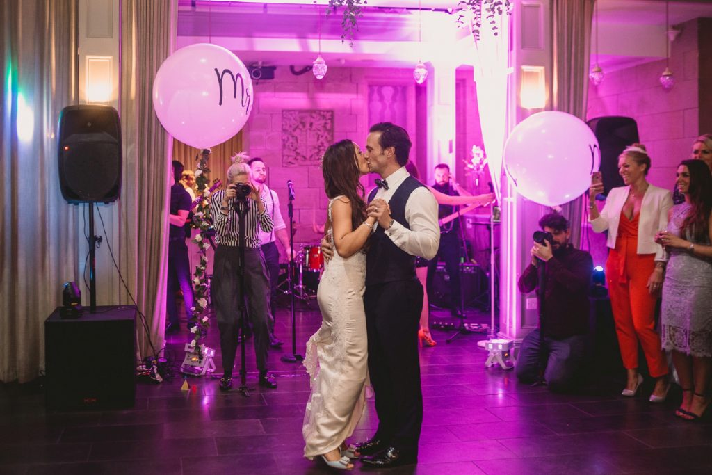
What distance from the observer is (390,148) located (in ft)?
11.3

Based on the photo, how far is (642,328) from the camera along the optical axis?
475cm

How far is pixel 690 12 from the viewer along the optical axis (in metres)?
7.96

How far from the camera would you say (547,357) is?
5.10 m

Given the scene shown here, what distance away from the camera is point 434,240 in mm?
3289

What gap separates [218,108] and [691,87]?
6323 millimetres

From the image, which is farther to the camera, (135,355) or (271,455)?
(135,355)

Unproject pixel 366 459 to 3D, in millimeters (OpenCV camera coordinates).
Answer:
(51, 1127, 3496)

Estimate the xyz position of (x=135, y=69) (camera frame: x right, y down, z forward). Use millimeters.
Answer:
(-1677, -1282, 5246)

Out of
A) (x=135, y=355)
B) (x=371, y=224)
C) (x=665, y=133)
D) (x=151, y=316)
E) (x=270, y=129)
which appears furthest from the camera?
(x=270, y=129)

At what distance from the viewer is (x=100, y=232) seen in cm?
519

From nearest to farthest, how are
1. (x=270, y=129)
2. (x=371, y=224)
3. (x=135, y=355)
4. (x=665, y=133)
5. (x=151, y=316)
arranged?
(x=371, y=224), (x=135, y=355), (x=151, y=316), (x=665, y=133), (x=270, y=129)

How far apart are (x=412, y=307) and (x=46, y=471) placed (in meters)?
1.98

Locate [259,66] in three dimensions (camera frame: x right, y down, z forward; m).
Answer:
(-1.44, -2.53, 10.20)

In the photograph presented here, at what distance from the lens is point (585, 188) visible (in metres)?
4.95

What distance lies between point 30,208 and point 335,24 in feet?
16.8

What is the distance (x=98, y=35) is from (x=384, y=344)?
11.1 ft

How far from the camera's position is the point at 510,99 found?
5.99 metres

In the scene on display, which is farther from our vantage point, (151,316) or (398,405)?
(151,316)

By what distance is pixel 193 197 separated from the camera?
8852 millimetres

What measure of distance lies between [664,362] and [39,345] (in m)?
4.52

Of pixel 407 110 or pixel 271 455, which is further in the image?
pixel 407 110

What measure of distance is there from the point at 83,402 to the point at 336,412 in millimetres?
2004
